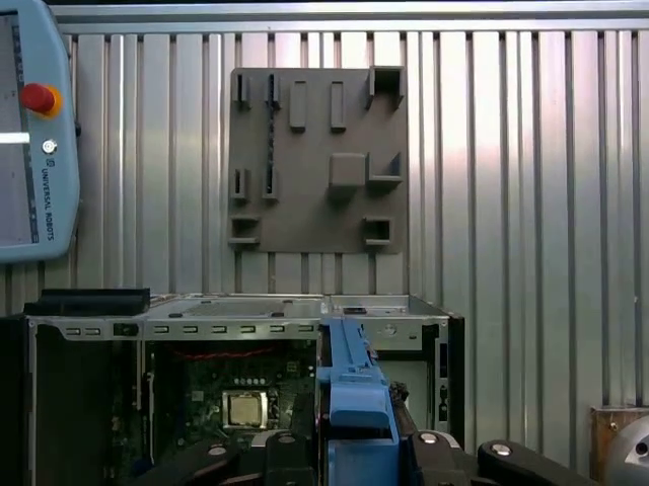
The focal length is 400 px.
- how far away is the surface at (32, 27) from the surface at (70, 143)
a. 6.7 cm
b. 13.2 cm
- b.
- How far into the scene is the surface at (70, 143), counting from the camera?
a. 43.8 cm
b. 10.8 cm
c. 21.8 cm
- a.
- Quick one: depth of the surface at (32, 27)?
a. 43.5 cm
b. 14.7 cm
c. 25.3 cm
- a.
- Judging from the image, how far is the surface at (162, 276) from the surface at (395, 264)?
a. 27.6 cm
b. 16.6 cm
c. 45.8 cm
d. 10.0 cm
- a.
